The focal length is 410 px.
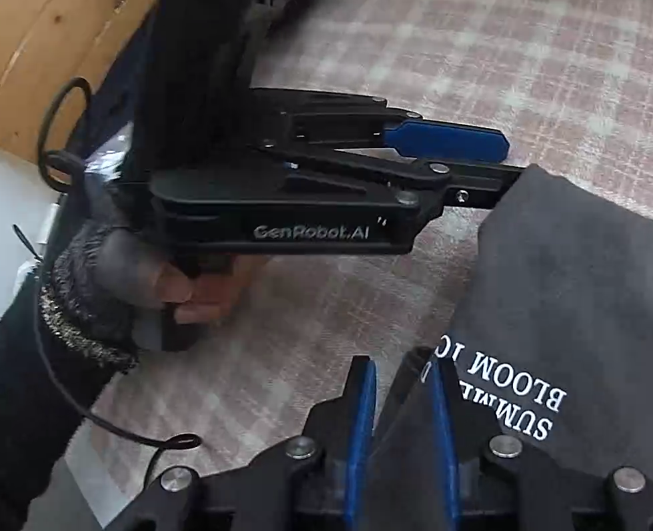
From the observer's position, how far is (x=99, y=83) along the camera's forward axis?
0.409 m

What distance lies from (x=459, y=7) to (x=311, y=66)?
0.376 ft

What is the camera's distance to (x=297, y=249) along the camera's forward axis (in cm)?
13.4

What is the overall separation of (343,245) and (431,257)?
0.236ft

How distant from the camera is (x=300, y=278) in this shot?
0.231 metres

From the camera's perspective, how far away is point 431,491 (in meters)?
0.135

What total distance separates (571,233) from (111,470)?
0.391 meters

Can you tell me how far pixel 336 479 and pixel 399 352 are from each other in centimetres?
11.7

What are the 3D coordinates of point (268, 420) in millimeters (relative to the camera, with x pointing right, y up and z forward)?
(-35, -86, 219)

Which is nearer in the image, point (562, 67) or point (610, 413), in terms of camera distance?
point (610, 413)

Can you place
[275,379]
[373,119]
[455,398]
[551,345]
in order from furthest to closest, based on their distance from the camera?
1. [275,379]
2. [373,119]
3. [551,345]
4. [455,398]

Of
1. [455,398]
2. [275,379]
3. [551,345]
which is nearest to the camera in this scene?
[455,398]

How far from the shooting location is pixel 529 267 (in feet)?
0.453

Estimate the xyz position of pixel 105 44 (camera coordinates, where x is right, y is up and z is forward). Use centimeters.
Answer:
(-28.4, 26.0, 39.5)

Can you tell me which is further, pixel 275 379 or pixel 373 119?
pixel 275 379

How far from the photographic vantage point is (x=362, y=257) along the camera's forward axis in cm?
21.2

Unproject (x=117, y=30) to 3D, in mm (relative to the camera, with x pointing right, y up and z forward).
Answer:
(-271, 279, 397)

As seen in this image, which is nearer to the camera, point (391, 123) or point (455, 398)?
point (455, 398)

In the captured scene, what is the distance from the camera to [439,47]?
223 millimetres

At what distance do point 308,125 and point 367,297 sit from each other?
0.290ft

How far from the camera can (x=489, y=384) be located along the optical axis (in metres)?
0.133

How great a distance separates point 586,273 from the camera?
5.05 inches

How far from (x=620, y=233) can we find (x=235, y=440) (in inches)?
9.04
